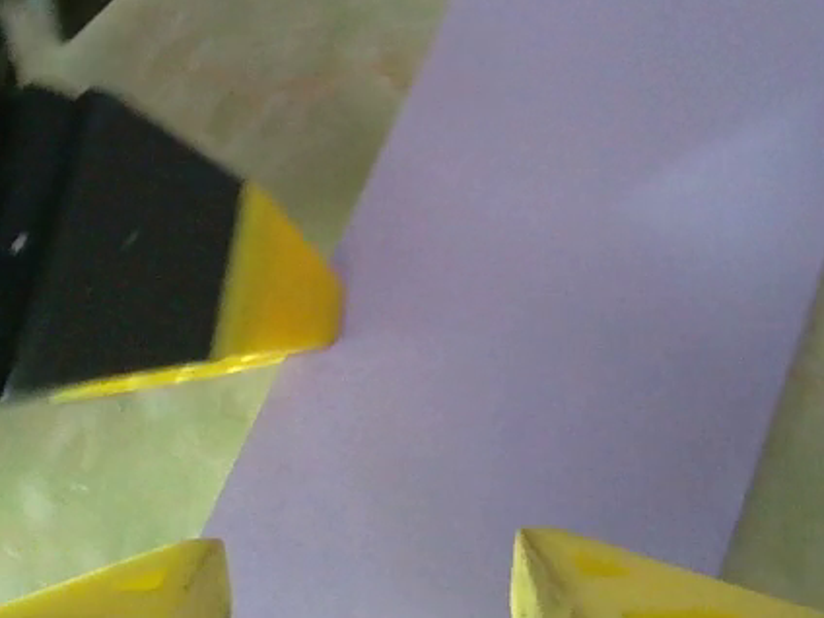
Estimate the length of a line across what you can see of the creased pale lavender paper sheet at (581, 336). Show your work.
True span ≈ 10.9 cm
Opposite edges: (350, 230), (769, 423)
Span in pixels = √((769 - 350)² + (423 - 230)²) = 461 px
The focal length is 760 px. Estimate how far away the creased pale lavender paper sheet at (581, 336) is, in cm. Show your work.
Distance from the camera = focal length × true span / span in pixels = 760 × 10.9 / 461 = 18.0 cm
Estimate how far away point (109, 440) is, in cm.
22.5
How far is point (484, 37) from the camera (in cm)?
21.0
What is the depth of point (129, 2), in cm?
28.0
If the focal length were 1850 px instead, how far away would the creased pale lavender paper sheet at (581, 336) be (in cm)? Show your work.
Distance from the camera = focal length × true span / span in pixels = 1850 × 10.9 / 461 = 43.7 cm
